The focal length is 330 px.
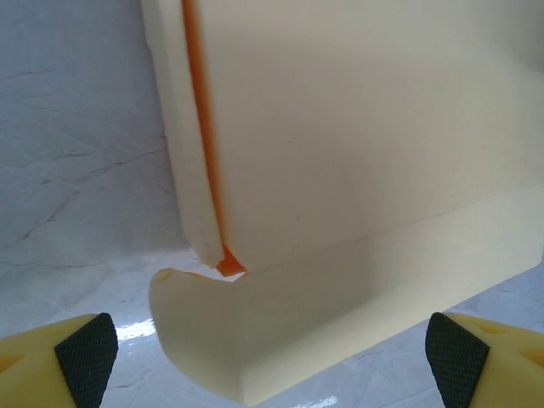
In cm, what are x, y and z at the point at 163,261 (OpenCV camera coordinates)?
(-3.9, 2.1, 12.6)

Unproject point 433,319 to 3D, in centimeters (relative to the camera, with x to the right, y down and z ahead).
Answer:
(4.5, 3.1, 9.0)

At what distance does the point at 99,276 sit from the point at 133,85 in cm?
6.7

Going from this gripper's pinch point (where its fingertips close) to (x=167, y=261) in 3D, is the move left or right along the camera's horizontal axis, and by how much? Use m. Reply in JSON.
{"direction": "left", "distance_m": 0.039}

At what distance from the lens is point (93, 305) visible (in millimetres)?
118

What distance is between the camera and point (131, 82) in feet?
0.367

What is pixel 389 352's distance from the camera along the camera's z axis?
0.188 metres

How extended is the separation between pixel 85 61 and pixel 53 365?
0.290ft

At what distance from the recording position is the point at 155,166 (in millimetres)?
120

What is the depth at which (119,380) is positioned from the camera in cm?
12.5

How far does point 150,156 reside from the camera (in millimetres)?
118

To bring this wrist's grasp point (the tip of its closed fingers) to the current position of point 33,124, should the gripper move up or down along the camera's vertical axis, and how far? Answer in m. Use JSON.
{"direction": "up", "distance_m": 0.060}

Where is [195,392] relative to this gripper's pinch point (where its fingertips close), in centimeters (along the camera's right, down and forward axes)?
(-3.1, 4.4, 4.7)

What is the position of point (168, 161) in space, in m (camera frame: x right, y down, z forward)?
(-0.036, -0.016, 0.121)

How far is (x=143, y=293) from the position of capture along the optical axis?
0.408ft

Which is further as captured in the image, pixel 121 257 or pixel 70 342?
pixel 121 257

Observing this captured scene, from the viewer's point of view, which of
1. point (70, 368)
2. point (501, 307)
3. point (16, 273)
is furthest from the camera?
point (501, 307)

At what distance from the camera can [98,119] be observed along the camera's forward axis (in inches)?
4.31

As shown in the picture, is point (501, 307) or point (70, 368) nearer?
point (70, 368)

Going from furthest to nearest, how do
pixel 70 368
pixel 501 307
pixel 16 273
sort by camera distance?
pixel 501 307 > pixel 16 273 > pixel 70 368

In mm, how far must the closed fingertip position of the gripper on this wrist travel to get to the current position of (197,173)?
49

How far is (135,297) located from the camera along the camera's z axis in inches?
4.86

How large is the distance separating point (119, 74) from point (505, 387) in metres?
0.131

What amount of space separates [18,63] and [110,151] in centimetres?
3.5

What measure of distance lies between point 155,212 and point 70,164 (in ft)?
0.103
